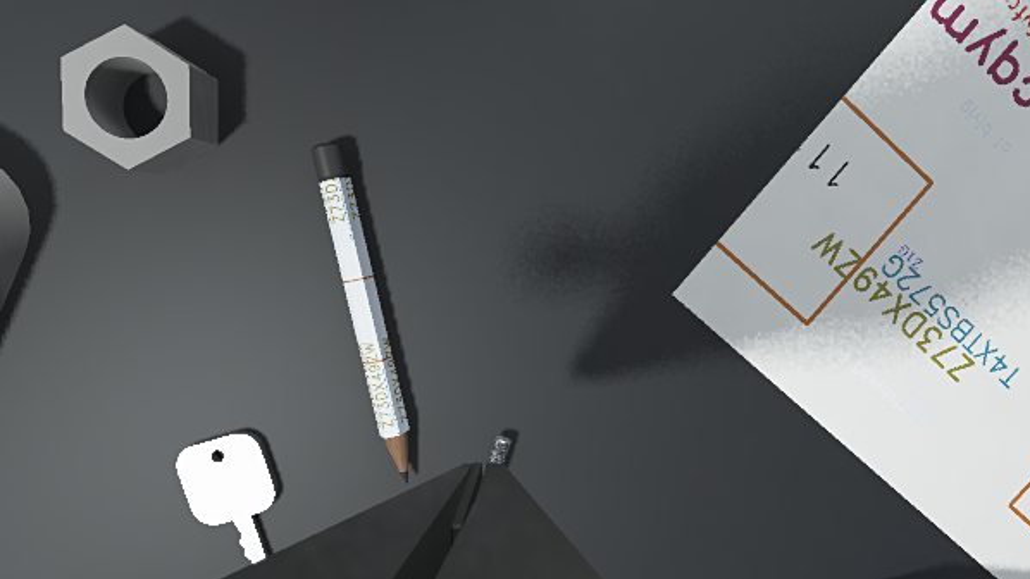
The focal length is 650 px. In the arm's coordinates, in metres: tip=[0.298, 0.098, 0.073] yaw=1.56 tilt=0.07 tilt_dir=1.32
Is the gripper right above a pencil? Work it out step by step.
Pencil: pixel (362, 298)
Where the gripper would land: (491, 416)
Error right in the image ≈ -0.036 m
Error up in the image ≈ 0.038 m
Image right, in the arm's axes = (cos(yaw), sin(yaw)) = (cos(1.56), sin(1.56)) = (0.011, 1.000)
Image up, in the arm's axes = (-sin(yaw), cos(yaw)) = (-1.000, 0.011)
Move = error right × image right + error up × image up = -0.036 × (0.011, 1.000) + 0.038 × (-1.000, 0.011) = (-0.038, -0.036) m
Goal = tip + move = (0.298, 0.098) + (-0.038, -0.036) = (0.260, 0.062) m
Distance to move = √((-0.038)² + (-0.036)²) = 0.052 m
Lined up (within 0.02 m)? 0.052 ≥ 0.02, so no
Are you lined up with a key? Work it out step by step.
Key: pixel (229, 485)
Where the gripper would land: (491, 416)
Error right in the image ≈ -0.078 m
Error up in the image ≈ -0.019 m
Image right, in the arm's axes = (cos(yaw), sin(yaw)) = (cos(1.56), sin(1.56)) = (0.011, 1.000)
Image up, in the arm's axes = (-sin(yaw), cos(yaw)) = (-1.000, 0.011)
Move = error right × image right + error up × image up = -0.078 × (0.011, 1.000) + (-0.019) × (-1.000, 0.011) = (0.018, -0.078) m
Goal = tip + move = (0.298, 0.098) + (0.018, -0.078) = (0.316, 0.020) m
Distance to move = √(0.018² + (-0.078)²) = 0.080 m
Lined up (within 0.02 m)? 0.080 ≥ 0.02, so no
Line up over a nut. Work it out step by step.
Nut: pixel (107, 87)
Where the gripper would land: (491, 416)
Error right in the image ≈ -0.103 m
Error up in the image ≈ 0.096 m
Image right, in the arm's axes = (cos(yaw), sin(yaw)) = (cos(1.56), sin(1.56)) = (0.011, 1.000)
Image up, in the arm's axes = (-sin(yaw), cos(yaw)) = (-1.000, 0.011)
Move = error right × image right + error up × image up = -0.103 × (0.011, 1.000) + 0.096 × (-1.000, 0.011) = (-0.097, -0.102) m
Goal = tip + move = (0.298, 0.098) + (-0.097, -0.102) = (0.201, -0.004) m
Distance to move = √((-0.097)² + (-0.102)²) = 0.141 m
Lined up already (within 0.02 m)? 0.141 ≥ 0.02, so no
